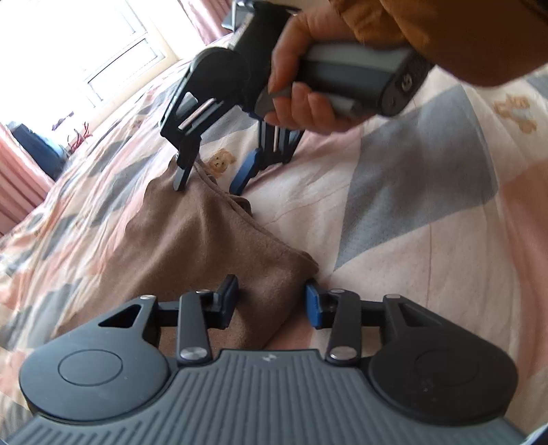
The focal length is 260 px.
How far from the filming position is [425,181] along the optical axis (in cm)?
14.7

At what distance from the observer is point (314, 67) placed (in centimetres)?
13.1

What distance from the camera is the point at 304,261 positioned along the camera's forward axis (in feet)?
0.45

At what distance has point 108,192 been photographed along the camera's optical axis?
0.43 metres

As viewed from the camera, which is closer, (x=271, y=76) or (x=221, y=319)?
(x=221, y=319)

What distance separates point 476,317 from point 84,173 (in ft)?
2.84

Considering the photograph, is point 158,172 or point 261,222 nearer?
point 261,222

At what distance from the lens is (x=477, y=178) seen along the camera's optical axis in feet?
0.42

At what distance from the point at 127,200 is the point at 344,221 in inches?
13.32

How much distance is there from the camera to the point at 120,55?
1.76 metres

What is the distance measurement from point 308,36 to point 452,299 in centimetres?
16.6

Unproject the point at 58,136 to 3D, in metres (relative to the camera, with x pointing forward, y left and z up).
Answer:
(1.499, 1.746, 0.688)

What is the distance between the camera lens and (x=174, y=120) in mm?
187

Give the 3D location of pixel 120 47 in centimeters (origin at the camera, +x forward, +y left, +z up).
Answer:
(171.1, 140.9, 163.1)

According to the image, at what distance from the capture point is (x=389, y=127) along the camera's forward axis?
19.7 centimetres

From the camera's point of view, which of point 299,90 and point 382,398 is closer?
point 382,398

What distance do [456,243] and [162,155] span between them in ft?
1.30

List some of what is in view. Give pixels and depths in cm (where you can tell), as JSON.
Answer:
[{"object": "bright window", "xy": [112, 51]}, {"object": "brown folded cloth", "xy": [212, 246], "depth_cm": 18.1}, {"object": "patchwork bedspread", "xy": [411, 212], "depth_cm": 13.6}]
